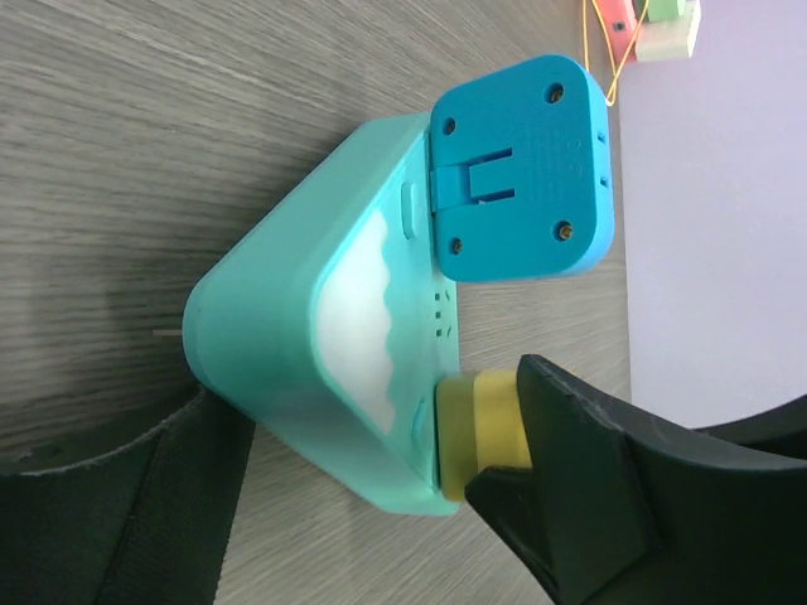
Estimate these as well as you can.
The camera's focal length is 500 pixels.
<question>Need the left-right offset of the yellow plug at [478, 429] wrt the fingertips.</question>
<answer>right 2.6 centimetres</answer>
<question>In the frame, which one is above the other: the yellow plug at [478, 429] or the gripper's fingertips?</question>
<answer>the gripper's fingertips</answer>
